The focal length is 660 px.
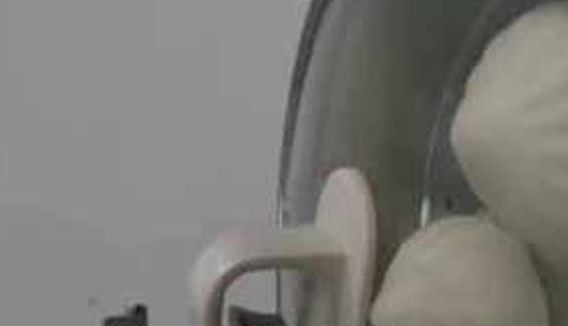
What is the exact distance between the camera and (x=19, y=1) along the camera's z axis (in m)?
0.444

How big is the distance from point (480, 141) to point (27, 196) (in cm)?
33.9

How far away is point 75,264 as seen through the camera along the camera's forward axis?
474 mm

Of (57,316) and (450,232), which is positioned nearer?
(450,232)

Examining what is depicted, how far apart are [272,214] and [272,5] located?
0.504ft

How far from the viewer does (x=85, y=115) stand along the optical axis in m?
0.464

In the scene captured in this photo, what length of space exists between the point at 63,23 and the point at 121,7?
0.043 m

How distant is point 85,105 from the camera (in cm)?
46.3

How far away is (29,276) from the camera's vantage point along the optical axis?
18.35 inches

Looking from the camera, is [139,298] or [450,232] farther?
[139,298]

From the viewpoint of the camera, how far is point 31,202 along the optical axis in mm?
461

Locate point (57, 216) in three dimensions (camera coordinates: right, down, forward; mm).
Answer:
(-167, 39, 467)

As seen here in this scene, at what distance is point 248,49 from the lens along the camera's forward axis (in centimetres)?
48.7

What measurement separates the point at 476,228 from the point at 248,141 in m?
0.247

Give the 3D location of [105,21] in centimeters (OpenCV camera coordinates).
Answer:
(-12.7, -10.2, 46.0)

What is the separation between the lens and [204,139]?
1.596ft

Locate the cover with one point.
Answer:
[395,35]
